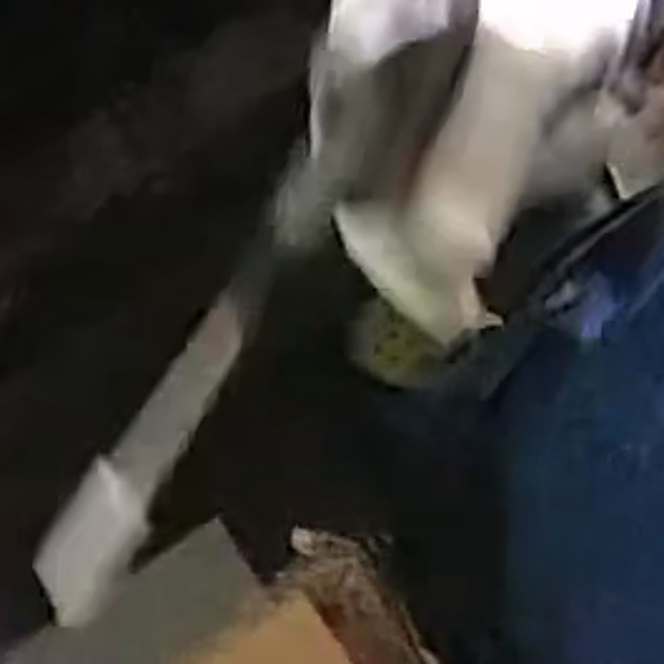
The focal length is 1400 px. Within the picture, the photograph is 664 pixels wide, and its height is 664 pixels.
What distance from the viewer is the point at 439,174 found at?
0.349m

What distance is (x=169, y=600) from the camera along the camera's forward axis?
21.16 inches

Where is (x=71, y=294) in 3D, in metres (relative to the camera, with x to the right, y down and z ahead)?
(-0.131, -0.019, 0.696)

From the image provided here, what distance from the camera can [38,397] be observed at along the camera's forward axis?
0.693m

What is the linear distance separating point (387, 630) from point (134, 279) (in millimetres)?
244

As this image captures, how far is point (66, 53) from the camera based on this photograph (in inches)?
27.10

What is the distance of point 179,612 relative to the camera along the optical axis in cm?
53.5

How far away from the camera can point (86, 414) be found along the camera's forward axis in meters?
0.696

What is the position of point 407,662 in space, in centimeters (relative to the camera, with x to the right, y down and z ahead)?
(2.8, 12.5, 53.5)

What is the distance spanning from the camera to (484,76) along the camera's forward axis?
0.342 meters

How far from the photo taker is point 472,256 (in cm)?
35.3

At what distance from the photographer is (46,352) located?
0.696 m

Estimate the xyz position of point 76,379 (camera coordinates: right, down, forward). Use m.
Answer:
(-0.129, 0.024, 0.698)
